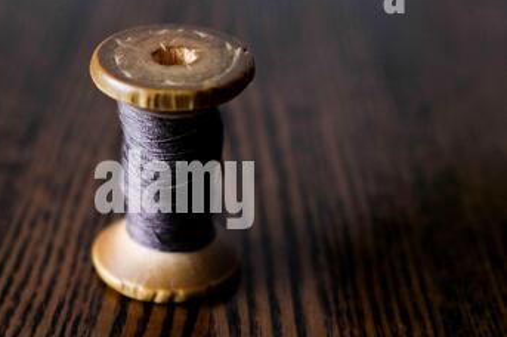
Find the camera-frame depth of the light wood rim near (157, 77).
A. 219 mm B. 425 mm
A.

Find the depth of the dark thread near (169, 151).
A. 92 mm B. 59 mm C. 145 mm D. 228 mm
D.

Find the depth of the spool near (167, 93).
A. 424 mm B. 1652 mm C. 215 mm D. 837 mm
C.

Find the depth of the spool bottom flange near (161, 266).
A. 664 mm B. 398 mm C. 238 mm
C.

